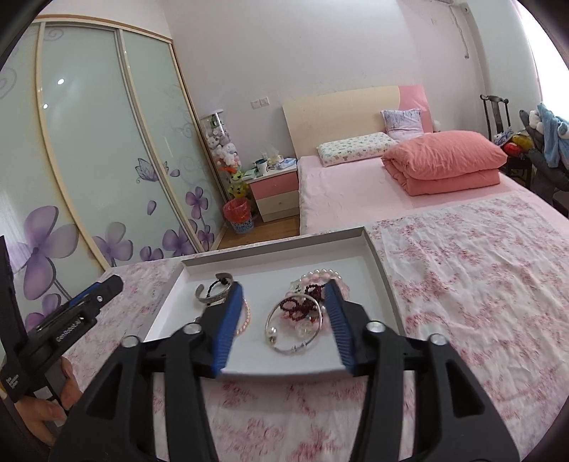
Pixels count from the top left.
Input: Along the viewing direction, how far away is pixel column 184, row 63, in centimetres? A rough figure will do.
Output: 161 cm
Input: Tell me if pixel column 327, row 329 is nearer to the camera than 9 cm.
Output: no
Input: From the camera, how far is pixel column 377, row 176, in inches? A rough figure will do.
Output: 50 in
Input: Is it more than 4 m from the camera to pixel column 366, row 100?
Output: no
